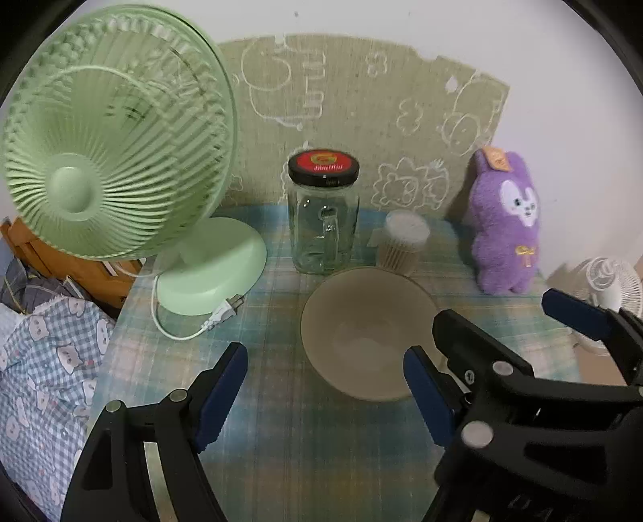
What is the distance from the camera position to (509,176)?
254 mm

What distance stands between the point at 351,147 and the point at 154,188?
273mm

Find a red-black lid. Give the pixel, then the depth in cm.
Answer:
(324,170), 21.4 cm

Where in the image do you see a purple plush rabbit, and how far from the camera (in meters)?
(506, 225), 0.262 meters

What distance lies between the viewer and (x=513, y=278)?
27.9 cm

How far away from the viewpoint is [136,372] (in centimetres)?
21.2

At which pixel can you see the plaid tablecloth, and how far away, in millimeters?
(281,441), 190 millimeters

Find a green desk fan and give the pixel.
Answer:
(112, 132)

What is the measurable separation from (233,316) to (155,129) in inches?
8.69

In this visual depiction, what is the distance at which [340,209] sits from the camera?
0.765 feet

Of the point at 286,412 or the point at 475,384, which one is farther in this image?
the point at 286,412

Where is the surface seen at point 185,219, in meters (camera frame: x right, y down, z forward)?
(-0.104, -0.046, 0.161)

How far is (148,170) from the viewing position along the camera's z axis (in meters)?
0.102

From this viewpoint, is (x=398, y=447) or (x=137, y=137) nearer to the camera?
(x=137, y=137)

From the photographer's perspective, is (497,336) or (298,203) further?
(497,336)

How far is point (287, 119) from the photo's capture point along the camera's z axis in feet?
0.905

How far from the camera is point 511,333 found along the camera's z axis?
10.45 inches

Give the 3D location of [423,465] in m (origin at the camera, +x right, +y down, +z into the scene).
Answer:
(0.095, 0.177, 0.174)

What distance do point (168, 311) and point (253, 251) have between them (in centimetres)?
13.8

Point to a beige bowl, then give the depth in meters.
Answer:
(363,333), 0.234 meters

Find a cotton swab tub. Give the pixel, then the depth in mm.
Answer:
[401,242], 268 mm

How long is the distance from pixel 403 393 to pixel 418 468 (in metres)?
0.102

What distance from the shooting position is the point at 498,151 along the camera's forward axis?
26.1 cm
